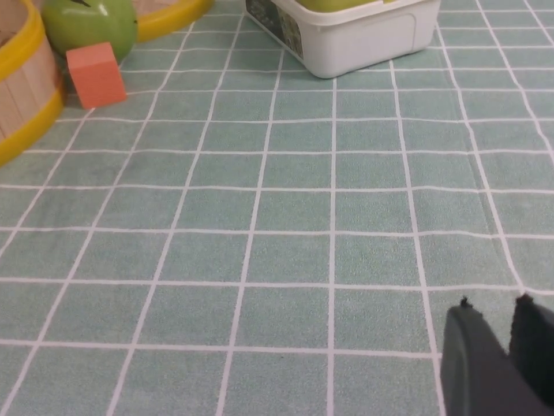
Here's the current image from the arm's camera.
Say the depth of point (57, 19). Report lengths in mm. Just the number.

428

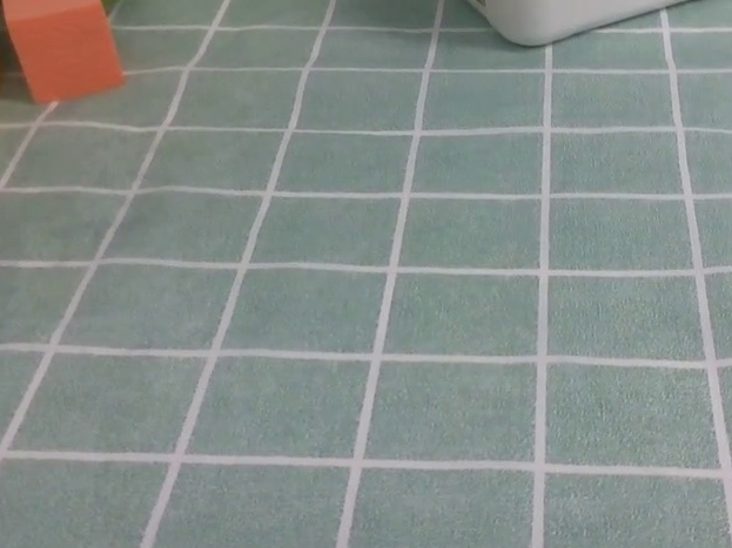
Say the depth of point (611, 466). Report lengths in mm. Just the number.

268

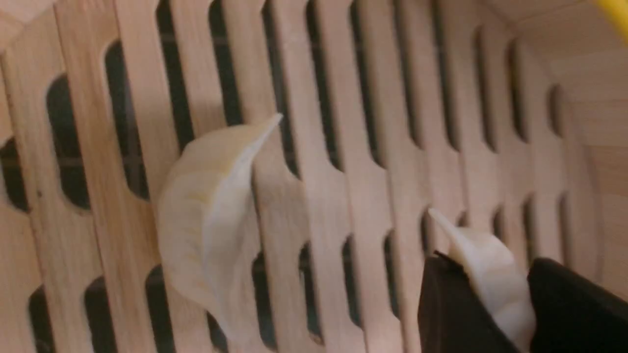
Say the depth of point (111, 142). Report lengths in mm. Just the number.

123

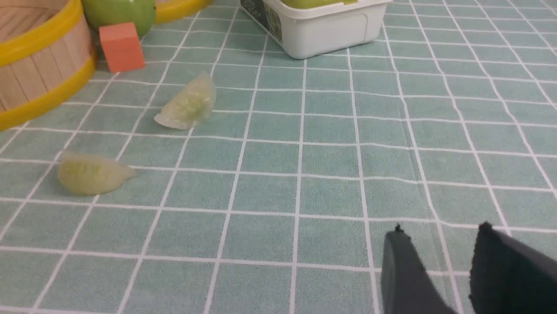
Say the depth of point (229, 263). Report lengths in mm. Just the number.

246

